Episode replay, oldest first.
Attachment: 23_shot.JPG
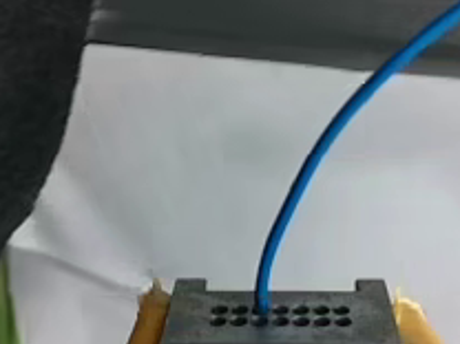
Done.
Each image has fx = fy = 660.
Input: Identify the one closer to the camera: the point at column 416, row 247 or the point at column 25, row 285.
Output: point at column 416, row 247
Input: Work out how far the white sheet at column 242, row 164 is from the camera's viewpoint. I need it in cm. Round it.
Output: 41
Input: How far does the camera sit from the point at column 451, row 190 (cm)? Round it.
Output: 35
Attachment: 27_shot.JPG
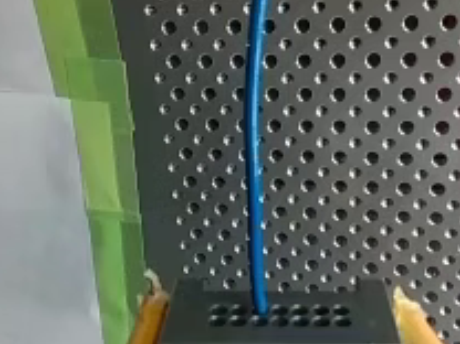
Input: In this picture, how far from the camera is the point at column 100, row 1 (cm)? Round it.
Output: 41
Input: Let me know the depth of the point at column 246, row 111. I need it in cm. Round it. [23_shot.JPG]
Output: 40
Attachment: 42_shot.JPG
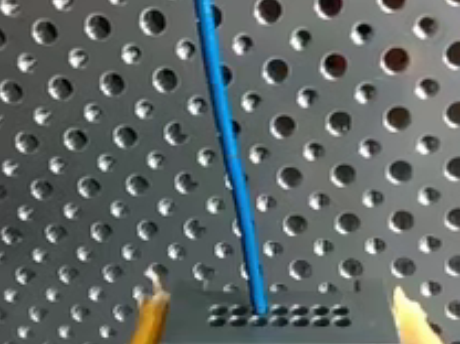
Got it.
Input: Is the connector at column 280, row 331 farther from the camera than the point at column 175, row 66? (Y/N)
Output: N
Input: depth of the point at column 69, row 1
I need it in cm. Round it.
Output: 24
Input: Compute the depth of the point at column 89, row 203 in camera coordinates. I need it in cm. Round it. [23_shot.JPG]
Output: 49
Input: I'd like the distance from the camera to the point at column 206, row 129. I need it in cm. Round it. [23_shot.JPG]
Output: 42
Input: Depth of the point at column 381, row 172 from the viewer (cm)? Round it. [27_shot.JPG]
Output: 41
